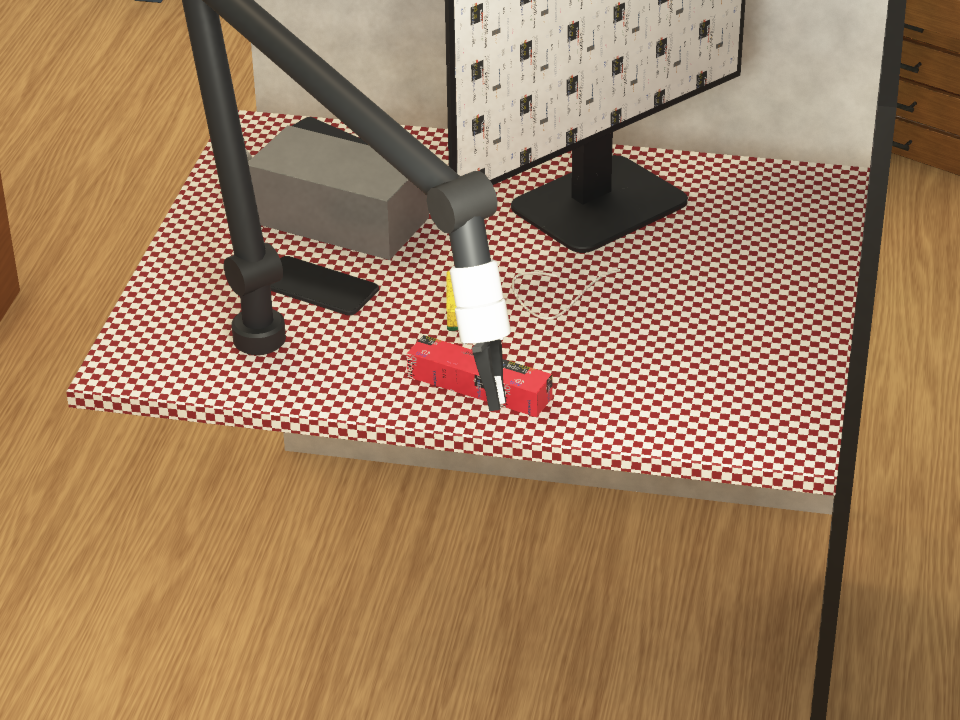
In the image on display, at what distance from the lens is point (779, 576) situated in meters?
3.802

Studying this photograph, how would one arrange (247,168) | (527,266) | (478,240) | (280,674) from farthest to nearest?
(280,674), (527,266), (247,168), (478,240)

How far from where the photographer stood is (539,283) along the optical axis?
305.8 cm

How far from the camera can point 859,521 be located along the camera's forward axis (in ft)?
12.842

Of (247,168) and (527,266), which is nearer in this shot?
(247,168)

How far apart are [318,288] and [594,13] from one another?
531mm

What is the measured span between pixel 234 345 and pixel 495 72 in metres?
0.502

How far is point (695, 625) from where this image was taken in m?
3.707

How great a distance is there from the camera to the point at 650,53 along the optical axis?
3.124 metres

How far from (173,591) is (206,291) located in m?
0.898

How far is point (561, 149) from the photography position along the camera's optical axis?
10.166ft

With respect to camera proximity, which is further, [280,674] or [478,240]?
[280,674]

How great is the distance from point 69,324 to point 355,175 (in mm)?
1480

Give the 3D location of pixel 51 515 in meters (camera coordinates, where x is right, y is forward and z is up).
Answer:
(-0.765, 3.953, -0.278)

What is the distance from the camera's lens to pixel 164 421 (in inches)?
164.05

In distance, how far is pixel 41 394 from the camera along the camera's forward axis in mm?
4238

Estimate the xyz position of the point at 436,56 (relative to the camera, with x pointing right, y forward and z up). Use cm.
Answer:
(-6.9, 353.3, 48.4)
